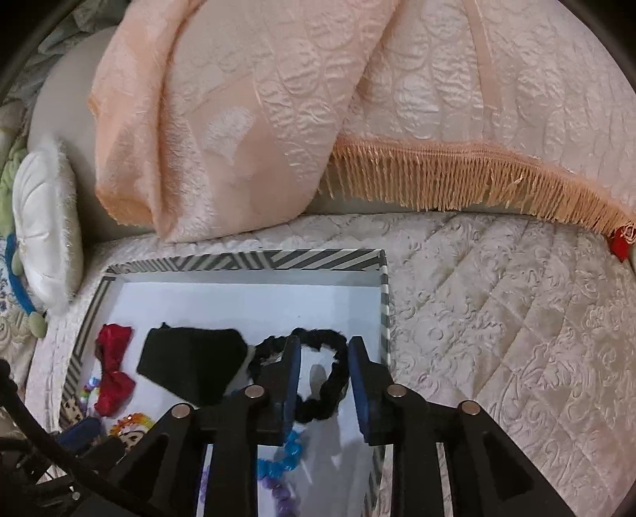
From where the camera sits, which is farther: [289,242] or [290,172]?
[289,242]

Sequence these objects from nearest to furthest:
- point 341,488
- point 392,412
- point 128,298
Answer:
point 392,412
point 341,488
point 128,298

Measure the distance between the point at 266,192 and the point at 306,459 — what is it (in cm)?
19.8

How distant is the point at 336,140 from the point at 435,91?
7.8 centimetres

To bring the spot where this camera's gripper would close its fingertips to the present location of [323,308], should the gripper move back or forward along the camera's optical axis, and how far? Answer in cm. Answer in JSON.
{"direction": "forward", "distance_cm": 4.3}

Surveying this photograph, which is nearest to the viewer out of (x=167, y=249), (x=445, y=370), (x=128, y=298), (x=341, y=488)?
(x=341, y=488)

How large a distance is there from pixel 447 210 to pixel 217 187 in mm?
217

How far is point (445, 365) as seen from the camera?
0.132 m

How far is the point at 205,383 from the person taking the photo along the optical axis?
0.424 ft

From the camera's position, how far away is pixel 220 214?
0.735ft

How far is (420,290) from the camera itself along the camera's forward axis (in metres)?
0.165

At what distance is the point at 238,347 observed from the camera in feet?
0.482

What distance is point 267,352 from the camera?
0.153 meters

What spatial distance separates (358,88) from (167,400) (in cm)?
26.8

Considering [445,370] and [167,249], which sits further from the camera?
[167,249]

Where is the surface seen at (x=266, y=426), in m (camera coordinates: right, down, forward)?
(-0.017, 0.046, 0.067)

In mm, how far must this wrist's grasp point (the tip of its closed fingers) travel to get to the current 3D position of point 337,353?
18

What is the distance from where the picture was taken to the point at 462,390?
0.120 meters

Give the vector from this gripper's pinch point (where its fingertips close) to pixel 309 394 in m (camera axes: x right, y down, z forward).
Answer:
(-0.008, 0.033, 0.012)

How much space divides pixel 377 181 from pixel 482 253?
104 millimetres

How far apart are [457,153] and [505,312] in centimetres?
11.7

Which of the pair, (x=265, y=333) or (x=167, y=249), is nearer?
(x=265, y=333)

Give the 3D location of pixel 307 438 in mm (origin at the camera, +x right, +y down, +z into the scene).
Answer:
(-8, 94, 126)

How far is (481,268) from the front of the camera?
16.1cm

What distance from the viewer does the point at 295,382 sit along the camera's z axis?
9.2cm

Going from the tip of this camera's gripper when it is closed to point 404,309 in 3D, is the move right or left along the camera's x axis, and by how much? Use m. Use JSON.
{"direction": "right", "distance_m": 0.056}

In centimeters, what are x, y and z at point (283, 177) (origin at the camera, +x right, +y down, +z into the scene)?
(-2.8, -8.1, 17.7)
